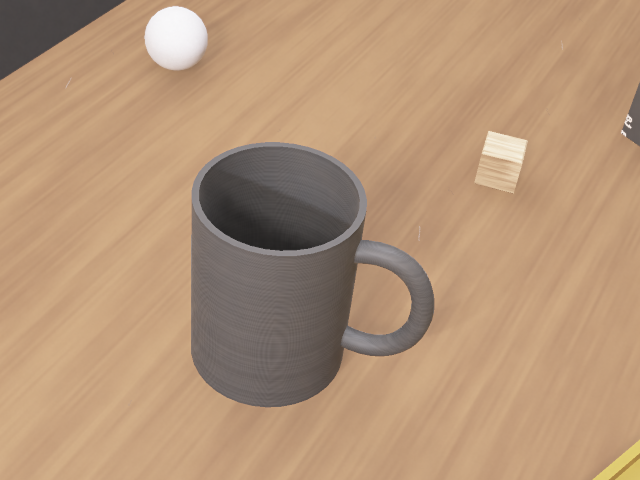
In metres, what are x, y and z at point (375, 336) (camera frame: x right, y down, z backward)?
(0.025, 0.044, -0.446)

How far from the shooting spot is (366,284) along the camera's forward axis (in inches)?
20.07

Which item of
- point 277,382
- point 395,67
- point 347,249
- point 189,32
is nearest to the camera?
point 347,249

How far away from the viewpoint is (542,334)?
19.49 inches

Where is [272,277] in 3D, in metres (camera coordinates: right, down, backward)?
(-0.019, 0.015, -0.390)

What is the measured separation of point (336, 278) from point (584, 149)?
0.273m

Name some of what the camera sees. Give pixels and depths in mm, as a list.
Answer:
- ball (176, 38): 610 mm

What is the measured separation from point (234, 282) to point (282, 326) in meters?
0.029

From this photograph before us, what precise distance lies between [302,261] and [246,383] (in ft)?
0.258

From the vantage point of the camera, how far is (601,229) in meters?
0.560

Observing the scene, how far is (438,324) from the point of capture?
49.4cm

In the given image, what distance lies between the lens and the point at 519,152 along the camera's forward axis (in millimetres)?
567

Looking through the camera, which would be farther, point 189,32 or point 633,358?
point 189,32

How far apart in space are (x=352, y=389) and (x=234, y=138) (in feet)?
0.647

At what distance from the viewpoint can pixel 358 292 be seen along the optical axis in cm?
50.5

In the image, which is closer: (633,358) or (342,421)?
(342,421)

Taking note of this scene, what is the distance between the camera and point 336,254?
394 mm

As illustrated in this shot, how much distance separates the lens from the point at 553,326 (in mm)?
500
